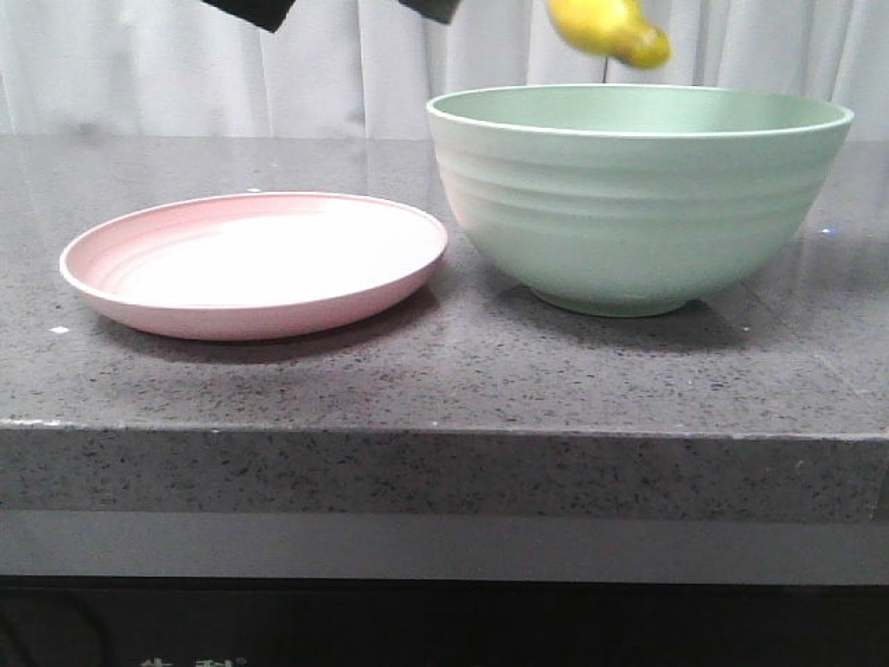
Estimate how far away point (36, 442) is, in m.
0.26
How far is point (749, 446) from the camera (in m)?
0.25
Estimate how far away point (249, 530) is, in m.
0.29
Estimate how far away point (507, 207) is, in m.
0.29
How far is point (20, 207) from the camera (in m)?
0.88
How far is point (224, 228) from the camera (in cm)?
44.4
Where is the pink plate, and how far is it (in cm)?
(163, 268), 40.0 cm
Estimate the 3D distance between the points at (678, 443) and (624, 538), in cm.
6.4
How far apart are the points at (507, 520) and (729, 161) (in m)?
0.17
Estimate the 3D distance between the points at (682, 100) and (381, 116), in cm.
48.0
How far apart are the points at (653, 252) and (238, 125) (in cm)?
70.5
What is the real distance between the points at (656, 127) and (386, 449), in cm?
28.7
